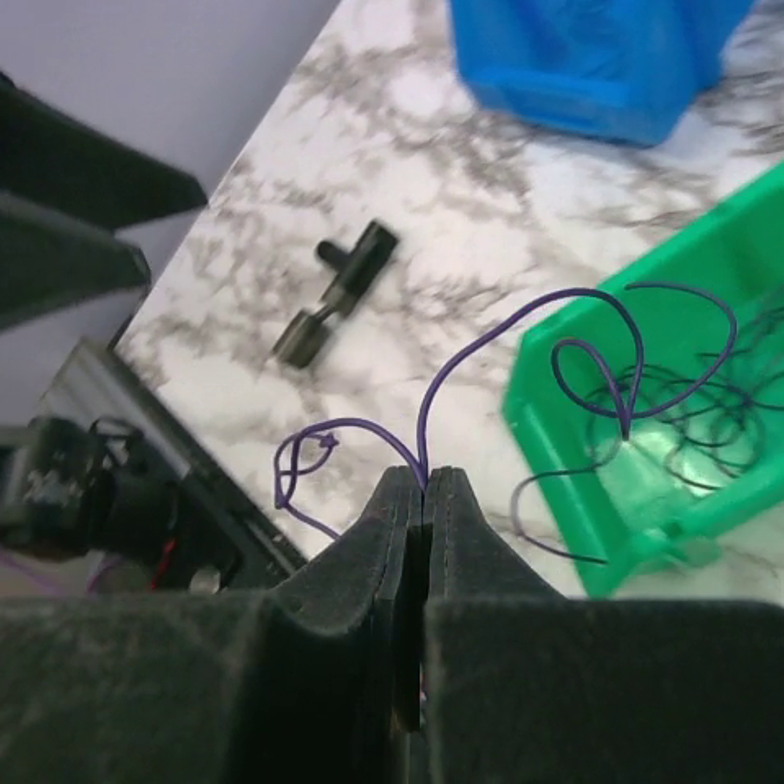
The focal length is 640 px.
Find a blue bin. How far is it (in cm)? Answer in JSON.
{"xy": [577, 48], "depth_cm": 46.0}
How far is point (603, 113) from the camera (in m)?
0.38
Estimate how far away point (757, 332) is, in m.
0.33
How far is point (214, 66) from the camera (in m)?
0.66
